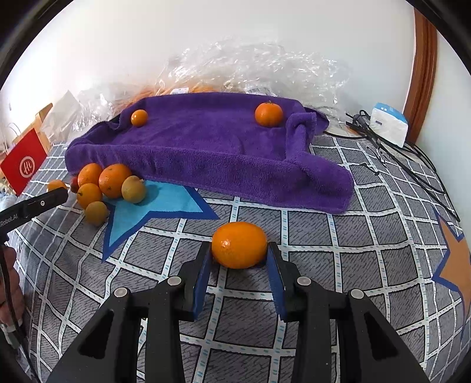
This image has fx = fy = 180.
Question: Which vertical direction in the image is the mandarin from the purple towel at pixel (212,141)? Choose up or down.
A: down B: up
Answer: A

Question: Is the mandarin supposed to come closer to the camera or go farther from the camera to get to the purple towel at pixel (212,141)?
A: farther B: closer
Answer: A

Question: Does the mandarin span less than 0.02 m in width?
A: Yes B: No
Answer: B

